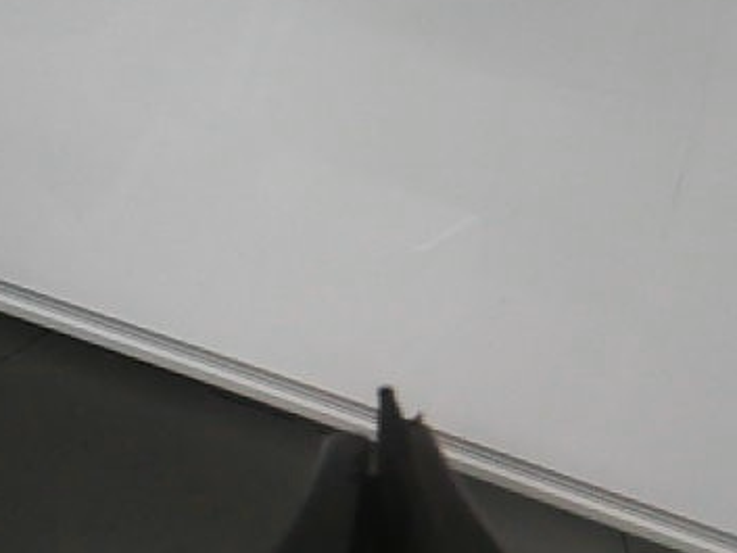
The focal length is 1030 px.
### What's the length of the vector from the spot at <725, 42> to the spot at <153, 520>, in mm? No need to be exact.
937 mm.

### What depth would a depth sensor at the camera report for the spot at <725, 42>, in mm? No need to be exact.
352 mm.

### Along the viewing direction, how far away is the spot at <182, 362>, in mm? No need to be exact.
486 mm.

### What's the distance to the spot at <168, 403> from the camera position, in mm? No need to be exact.
1185 mm.

### what depth is the spot at <153, 520> at
Report lengths in mm. No need to be exact.
1145 mm.

### From the camera's point of view, is the spot at <525, 82> more than 900 mm away?
No.

### Give the depth of the spot at <447, 67> relative to the camera. Report lengths in mm. No need to be exact.
382 mm.

